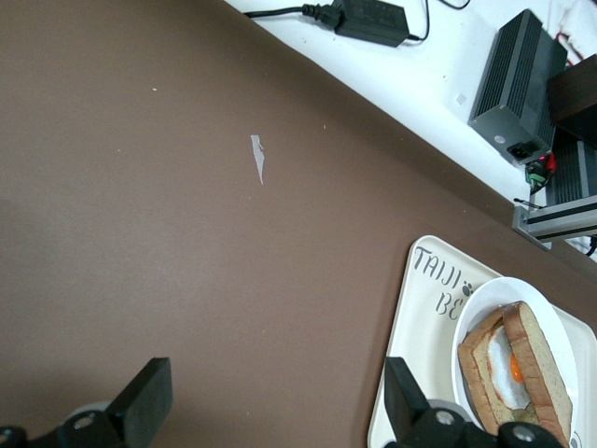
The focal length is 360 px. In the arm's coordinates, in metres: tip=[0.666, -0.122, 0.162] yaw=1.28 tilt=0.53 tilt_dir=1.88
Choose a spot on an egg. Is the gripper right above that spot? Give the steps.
Egg: at (506, 377)
Where the gripper would land: (206, 336)
Error right in the picture ≈ 0.331 m
Error up in the picture ≈ -0.062 m
Picture right, in the arm's axes = (cos(yaw), sin(yaw)) = (cos(1.28), sin(1.28)) = (0.287, 0.958)
Picture up, in the arm's axes = (-sin(yaw), cos(yaw)) = (-0.958, 0.287)
Move = error right × picture right + error up × picture up = 0.331 × (0.287, 0.958) + (-0.062) × (-0.958, 0.287) = (0.154, 0.299) m
New position = tip + move = (0.666, -0.122) + (0.154, 0.299) = (0.820, 0.177) m
Distance to move = √(0.154² + 0.299²) = 0.336 m
Lined up (within 0.02 m)? 0.336 ≥ 0.02, so no
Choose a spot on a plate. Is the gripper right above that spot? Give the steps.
Plate: at (500, 291)
Where the gripper would land: (206, 336)
Error right in the picture ≈ 0.361 m
Error up in the picture ≈ 0.035 m
Picture right, in the arm's axes = (cos(yaw), sin(yaw)) = (cos(1.28), sin(1.28)) = (0.287, 0.958)
Picture up, in the arm's axes = (-sin(yaw), cos(yaw)) = (-0.958, 0.287)
Move = error right × picture right + error up × picture up = 0.361 × (0.287, 0.958) + 0.035 × (-0.958, 0.287) = (0.070, 0.356) m
New position = tip + move = (0.666, -0.122) + (0.070, 0.356) = (0.736, 0.234) m
Distance to move = √(0.070² + 0.356²) = 0.363 m
Lined up (within 0.02 m)? 0.363 ≥ 0.02, so no
